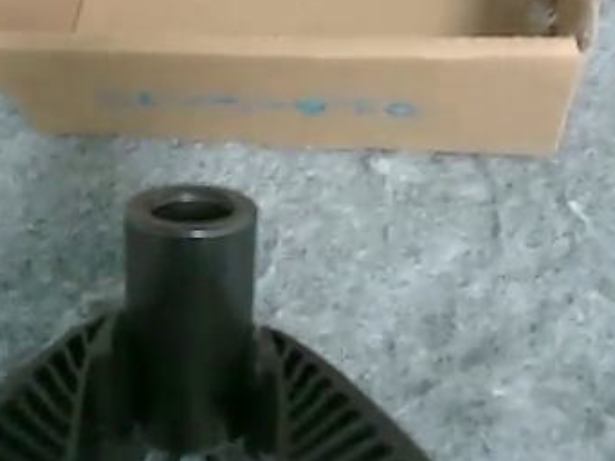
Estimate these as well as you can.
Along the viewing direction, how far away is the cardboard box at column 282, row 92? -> 0.200 m
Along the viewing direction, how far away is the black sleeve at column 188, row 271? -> 0.115 m
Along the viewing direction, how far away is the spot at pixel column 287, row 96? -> 0.201 m
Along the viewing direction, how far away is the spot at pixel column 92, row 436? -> 0.105 m
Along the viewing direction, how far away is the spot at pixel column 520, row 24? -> 0.230 m
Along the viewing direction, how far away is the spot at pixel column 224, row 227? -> 0.116 m
